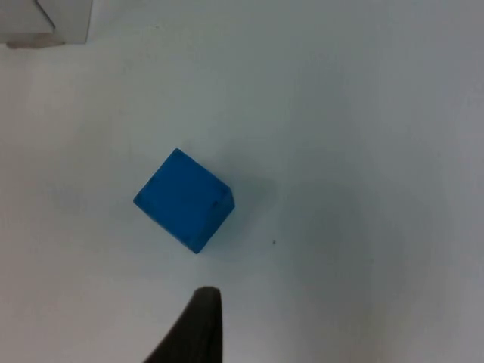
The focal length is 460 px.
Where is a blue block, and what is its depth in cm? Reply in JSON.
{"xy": [184, 197], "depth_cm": 31.8}
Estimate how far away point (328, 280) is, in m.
0.349
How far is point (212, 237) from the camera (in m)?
0.365
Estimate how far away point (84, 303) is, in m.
0.357
